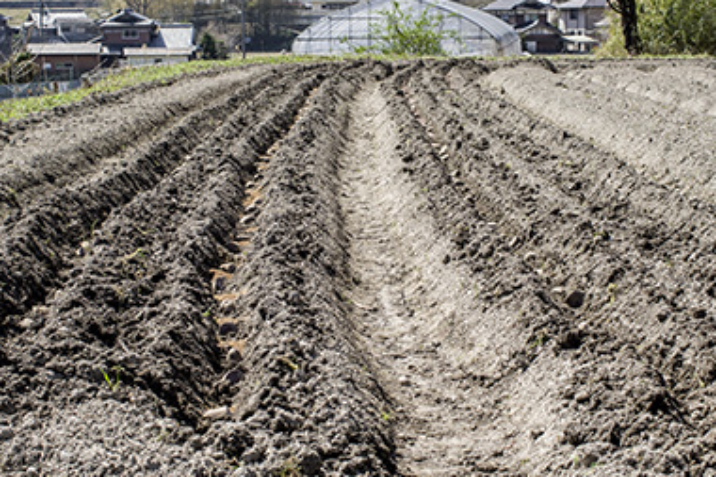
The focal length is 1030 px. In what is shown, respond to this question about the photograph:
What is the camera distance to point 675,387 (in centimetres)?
612

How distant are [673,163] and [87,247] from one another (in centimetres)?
712

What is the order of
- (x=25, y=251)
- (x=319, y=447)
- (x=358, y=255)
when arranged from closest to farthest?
(x=319, y=447)
(x=25, y=251)
(x=358, y=255)

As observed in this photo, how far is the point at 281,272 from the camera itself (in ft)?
26.0

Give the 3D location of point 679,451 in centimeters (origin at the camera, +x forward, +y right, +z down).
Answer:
(501, 154, 102)

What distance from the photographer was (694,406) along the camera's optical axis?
5876mm

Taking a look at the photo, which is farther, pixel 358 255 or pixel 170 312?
pixel 358 255

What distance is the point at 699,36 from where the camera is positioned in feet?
102

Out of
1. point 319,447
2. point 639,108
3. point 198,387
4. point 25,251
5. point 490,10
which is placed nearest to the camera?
point 319,447

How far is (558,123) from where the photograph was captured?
680 inches

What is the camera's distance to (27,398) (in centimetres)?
552

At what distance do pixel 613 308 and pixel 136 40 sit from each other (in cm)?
6085

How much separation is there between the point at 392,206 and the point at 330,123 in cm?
632

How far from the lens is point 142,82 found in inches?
986

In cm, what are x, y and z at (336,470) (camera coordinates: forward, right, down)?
(500, -11, 112)

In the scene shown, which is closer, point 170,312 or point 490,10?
point 170,312

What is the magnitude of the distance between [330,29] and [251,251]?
106ft

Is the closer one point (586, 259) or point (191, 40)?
point (586, 259)

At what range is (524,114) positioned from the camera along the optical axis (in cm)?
1742

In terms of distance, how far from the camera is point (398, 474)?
5.37 metres

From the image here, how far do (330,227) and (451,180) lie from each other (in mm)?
2238

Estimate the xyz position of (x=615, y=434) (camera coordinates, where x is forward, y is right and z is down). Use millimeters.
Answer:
(5364, 1325, 1009)

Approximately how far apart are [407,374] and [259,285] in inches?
55.9
